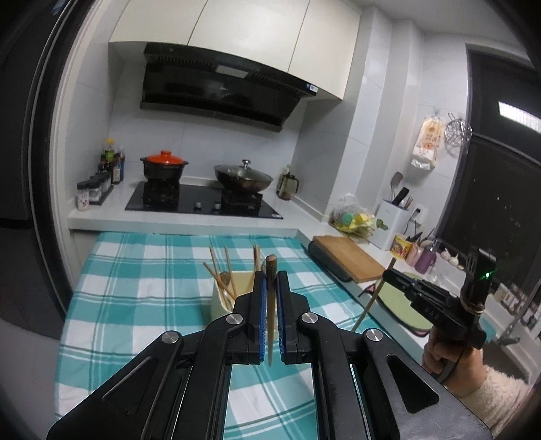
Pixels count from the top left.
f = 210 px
Measure the straight-line distance from the spot at x=170, y=128 to the spot at x=180, y=326. I need it in meters. -> 1.093 m
How much distance separates the camera from the spot at x=447, y=200? I need it in meters. -> 0.783 m
Which has the larger distance to the camera, the spot at x=180, y=326 or the spot at x=261, y=73? -> The spot at x=261, y=73
Which is nearer to the camera, would you say: the spot at x=170, y=128 or the spot at x=122, y=192? -> The spot at x=122, y=192
Is it the spot at x=202, y=72 or the spot at x=333, y=113 that's closer to the camera? -> The spot at x=202, y=72
How far is the spot at x=122, y=192 away from the spot at x=447, y=200? I need it in meters. -> 1.670 m
Not the pixel distance, the real one: how far is the spot at x=202, y=72 from the spot at x=333, y=113? I need it in meters. -> 0.776 m
